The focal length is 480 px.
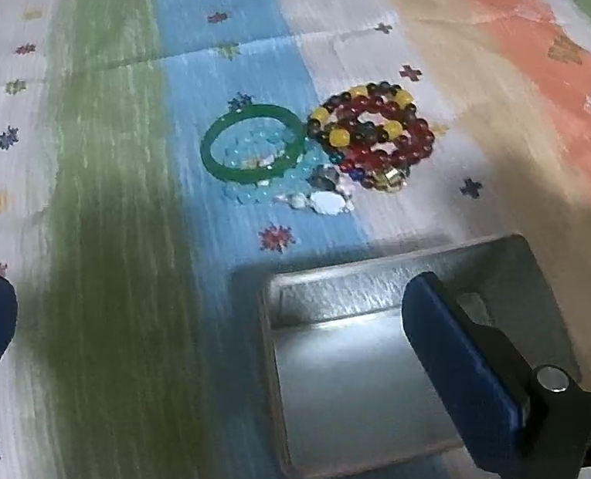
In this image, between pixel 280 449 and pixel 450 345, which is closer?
pixel 450 345

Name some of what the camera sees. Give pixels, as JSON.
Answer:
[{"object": "green bangle", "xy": [254, 146]}]

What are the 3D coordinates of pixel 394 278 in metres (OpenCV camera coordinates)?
(0.052, 0.022, 0.245)

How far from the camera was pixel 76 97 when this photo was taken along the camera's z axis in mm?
340

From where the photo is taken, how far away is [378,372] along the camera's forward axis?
0.845ft

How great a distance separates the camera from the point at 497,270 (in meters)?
0.251

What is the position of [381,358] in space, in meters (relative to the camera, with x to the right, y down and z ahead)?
(0.050, 0.068, 0.262)

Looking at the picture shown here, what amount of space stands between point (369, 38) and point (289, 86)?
0.308 feet

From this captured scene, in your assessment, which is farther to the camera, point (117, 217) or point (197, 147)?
point (197, 147)

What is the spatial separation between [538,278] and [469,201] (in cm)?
10.7

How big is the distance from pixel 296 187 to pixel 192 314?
0.110m

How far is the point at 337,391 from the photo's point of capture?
25.0 centimetres

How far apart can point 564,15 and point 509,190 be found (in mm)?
287

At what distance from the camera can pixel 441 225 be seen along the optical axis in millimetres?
310

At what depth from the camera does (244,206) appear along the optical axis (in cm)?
30.8

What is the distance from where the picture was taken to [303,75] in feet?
1.200

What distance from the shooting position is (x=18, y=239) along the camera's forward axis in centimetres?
27.5

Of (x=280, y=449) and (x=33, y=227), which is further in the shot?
(x=33, y=227)
